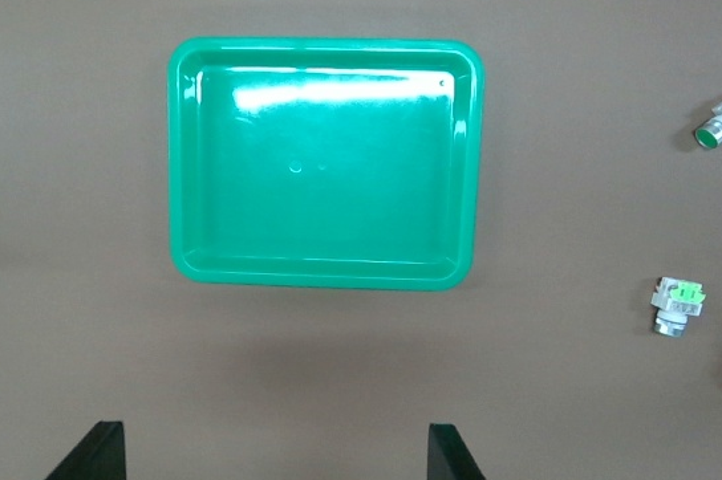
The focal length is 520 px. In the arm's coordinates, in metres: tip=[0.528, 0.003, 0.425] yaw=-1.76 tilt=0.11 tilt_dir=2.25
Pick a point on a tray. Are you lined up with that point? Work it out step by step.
Tray: pixel (323, 154)
Going straight down, the gripper lands at: (328, 230)
Error right in the image ≈ -0.004 m
Error up in the image ≈ 0.086 m
Image right, in the arm's axes = (cos(yaw), sin(yaw)) = (cos(-1.76), sin(-1.76)) = (-0.188, -0.982)
Image up, in the arm's axes = (-sin(yaw), cos(yaw)) = (0.982, -0.188)
Move = error right × image right + error up × image up = -0.004 × (-0.188, -0.982) + 0.086 × (0.982, -0.188) = (0.085, -0.012) m
Goal = tip + move = (0.528, 0.003) + (0.085, -0.012) = (0.613, -0.009) m
Distance to move = √(0.085² + (-0.012)²) = 0.086 m
Lined up (within 0.02 m)? 0.086 ≥ 0.02, so no
